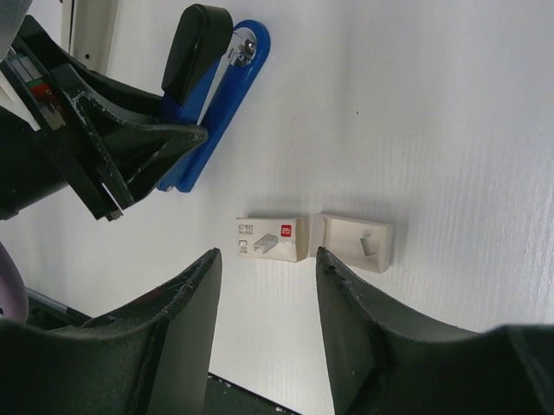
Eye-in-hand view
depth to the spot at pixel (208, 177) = 0.296 m.
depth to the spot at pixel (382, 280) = 0.226 m.
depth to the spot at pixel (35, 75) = 0.161 m.
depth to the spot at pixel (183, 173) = 0.288 m.
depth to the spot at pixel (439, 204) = 0.203 m.
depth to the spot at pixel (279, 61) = 0.247 m.
